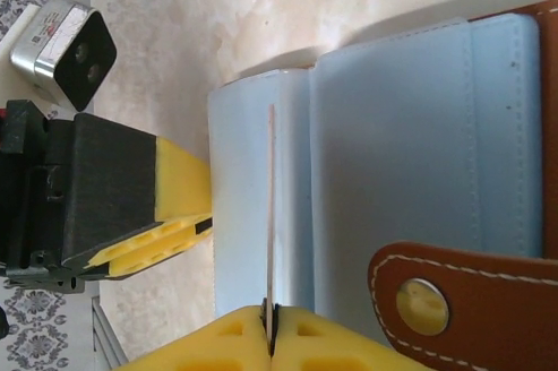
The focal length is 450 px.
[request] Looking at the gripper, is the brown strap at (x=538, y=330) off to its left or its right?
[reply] Right.
